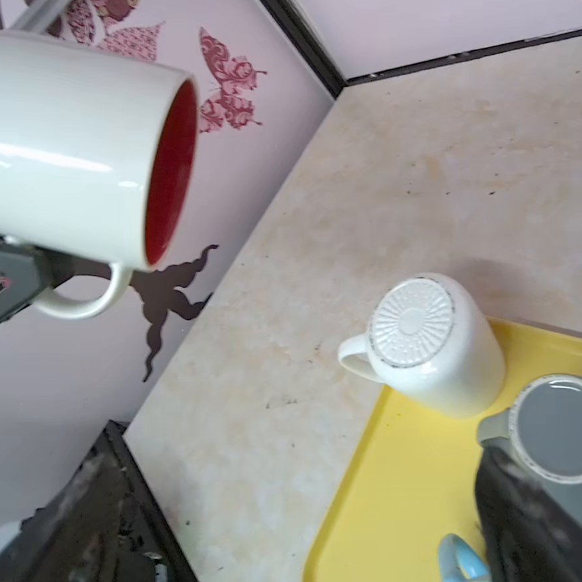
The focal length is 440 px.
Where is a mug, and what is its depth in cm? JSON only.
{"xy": [426, 349], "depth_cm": 32.8}
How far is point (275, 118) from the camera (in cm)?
86.3
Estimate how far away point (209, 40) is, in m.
0.782
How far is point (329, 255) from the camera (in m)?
0.618
